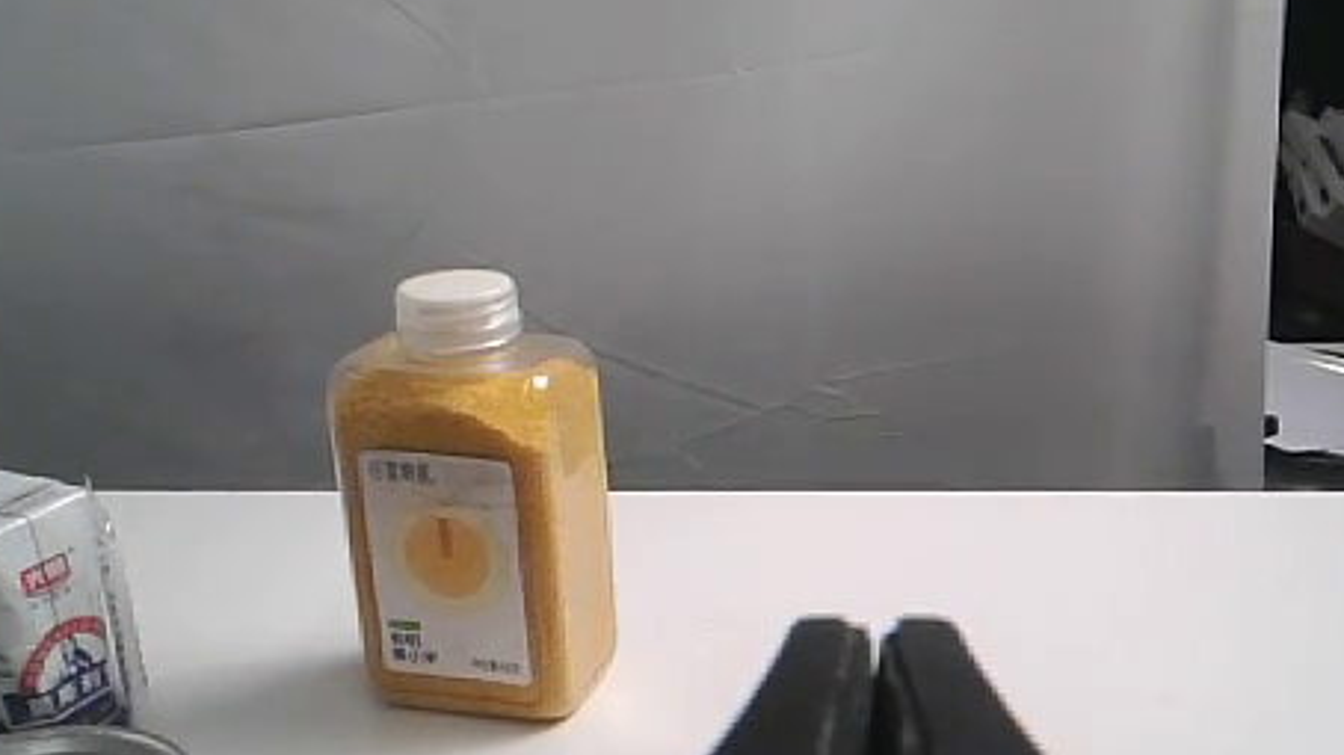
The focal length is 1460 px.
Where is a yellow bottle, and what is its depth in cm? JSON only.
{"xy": [463, 418], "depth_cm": 49.7}
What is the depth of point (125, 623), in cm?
51.3
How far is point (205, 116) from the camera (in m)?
0.911
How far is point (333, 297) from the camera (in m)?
0.951
